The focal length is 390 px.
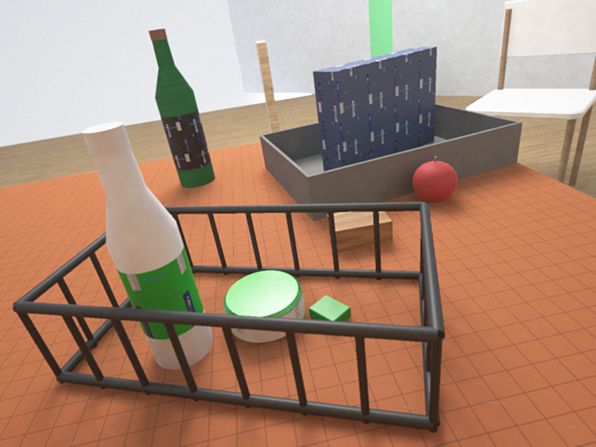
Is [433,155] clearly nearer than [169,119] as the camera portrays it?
Yes

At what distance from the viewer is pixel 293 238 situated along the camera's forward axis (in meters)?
0.456

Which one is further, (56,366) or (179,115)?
(179,115)

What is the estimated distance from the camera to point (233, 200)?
2.390ft

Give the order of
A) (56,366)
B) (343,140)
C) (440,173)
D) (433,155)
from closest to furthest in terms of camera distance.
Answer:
1. (56,366)
2. (440,173)
3. (433,155)
4. (343,140)

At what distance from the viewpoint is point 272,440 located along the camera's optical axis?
29.9cm

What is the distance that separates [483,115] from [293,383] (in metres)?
0.638

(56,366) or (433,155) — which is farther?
(433,155)

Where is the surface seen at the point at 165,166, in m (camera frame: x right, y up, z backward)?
(-0.336, 0.145, -0.979)

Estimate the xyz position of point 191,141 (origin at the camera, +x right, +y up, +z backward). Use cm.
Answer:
(-21.5, 16.5, -77.3)

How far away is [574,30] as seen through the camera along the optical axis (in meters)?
1.662

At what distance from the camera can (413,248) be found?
50.5 cm

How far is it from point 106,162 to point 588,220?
57.0 cm

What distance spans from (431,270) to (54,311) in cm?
30.9

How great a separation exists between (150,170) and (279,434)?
806 millimetres

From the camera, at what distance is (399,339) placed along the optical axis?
248 millimetres

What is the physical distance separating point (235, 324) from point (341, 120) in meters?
0.502

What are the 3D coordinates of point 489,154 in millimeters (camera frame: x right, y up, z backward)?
(333, 120, -671)

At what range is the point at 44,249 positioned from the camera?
2.130ft

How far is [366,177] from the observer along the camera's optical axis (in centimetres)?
60.8

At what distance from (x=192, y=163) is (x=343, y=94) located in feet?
1.101

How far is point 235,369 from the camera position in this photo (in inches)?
12.02

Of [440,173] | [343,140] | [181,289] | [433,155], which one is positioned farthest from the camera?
[343,140]
